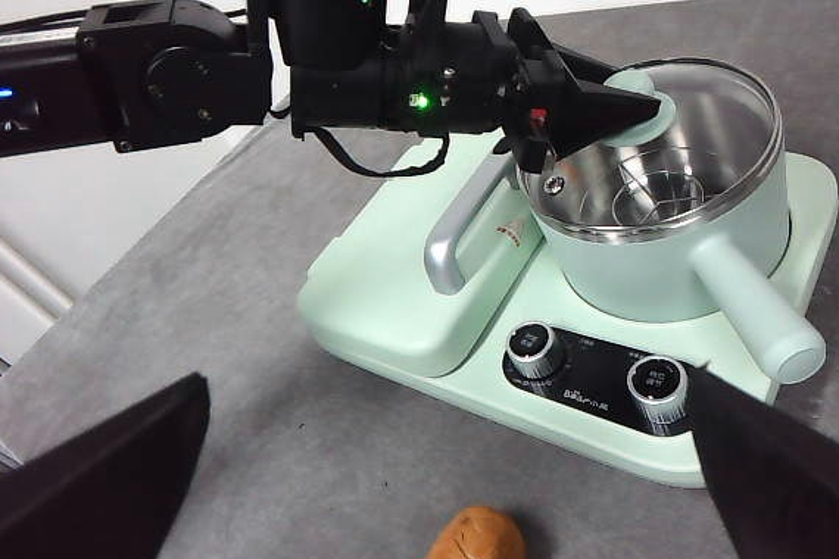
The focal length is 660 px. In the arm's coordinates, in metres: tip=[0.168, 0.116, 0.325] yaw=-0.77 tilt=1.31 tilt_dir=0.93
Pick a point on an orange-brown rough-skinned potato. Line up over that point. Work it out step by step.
Orange-brown rough-skinned potato: pixel (476, 552)
Spot straight below the gripper: below the image
Gap right in the image ≈ -0.101 m
Gap up in the image ≈ 0.106 m
Image right, in the arm's axes = (cos(yaw), sin(yaw)) = (cos(-0.77), sin(-0.77)) = (0.718, -0.696)
Image up, in the arm's axes = (-sin(yaw), cos(yaw)) = (0.696, 0.718)
Move = gap right · image right + gap up · image up = -0.101 · (0.718, -0.696) + 0.106 · (0.696, 0.718) = (0.001, 0.146) m
New position = tip + move = (0.168, 0.116) + (0.001, 0.146) = (0.169, 0.262) m
Length of the move = √(0.001² + 0.146²) = 0.146 m
Lined up before the move (within 0.02 m)? 0.146 ≥ 0.02, so no
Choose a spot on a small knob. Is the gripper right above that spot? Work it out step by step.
Small knob: pixel (535, 352)
Spot straight below the gripper: below the image
Gap right in the image ≈ -0.043 m
Gap up in the image ≈ 0.209 m
Image right, in the arm's axes = (cos(yaw), sin(yaw)) = (cos(-0.77), sin(-0.77)) = (0.718, -0.696)
Image up, in the arm's axes = (-sin(yaw), cos(yaw)) = (0.696, 0.718)
Move = gap right · image right + gap up · image up = -0.043 · (0.718, -0.696) + 0.209 · (0.696, 0.718) = (0.115, 0.180) m
New position = tip + move = (0.168, 0.116) + (0.115, 0.180) = (0.283, 0.296) m
Length of the move = √(0.115² + 0.180²) = 0.214 m
Lined up (within 0.02 m)? 0.214 ≥ 0.02, so no
